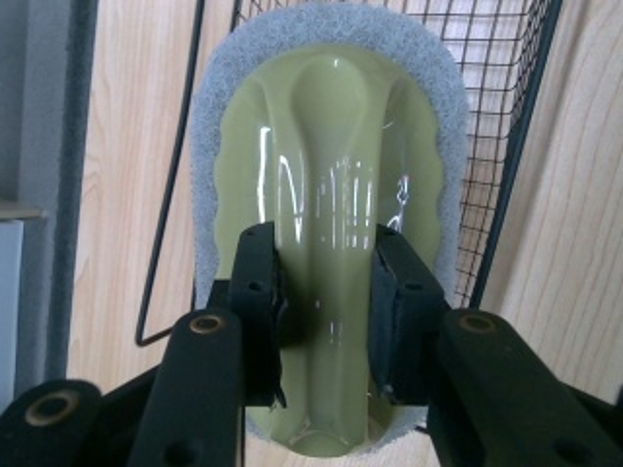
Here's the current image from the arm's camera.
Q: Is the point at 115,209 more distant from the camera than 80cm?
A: no
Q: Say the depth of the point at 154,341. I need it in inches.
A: Its depth is about 14.1in.
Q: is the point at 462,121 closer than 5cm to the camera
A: no
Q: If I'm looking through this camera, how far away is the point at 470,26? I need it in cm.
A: Somewhere near 24.6cm.
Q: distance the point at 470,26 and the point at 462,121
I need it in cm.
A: Estimated: 16.1cm.
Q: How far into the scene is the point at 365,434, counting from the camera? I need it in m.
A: Roughly 0.095m.
